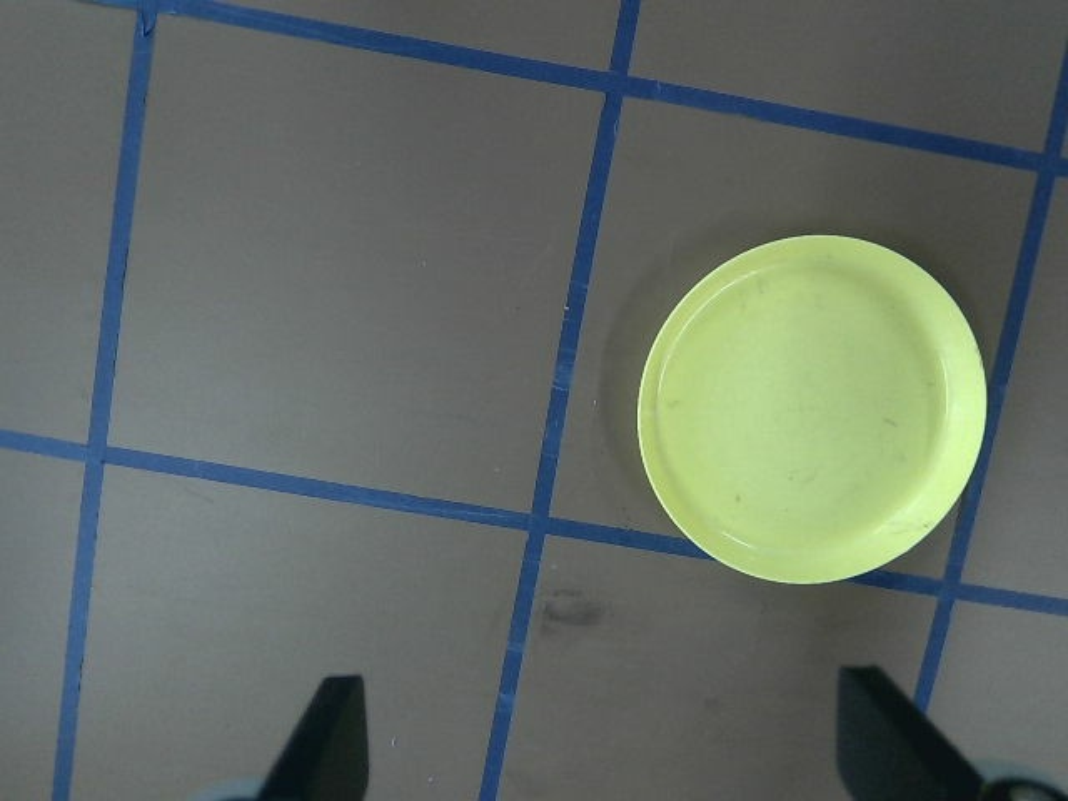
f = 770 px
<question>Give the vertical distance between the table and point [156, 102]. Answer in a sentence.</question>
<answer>It's 0.0 cm up.</answer>
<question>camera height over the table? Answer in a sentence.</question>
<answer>The camera is at 41.1 cm.</answer>
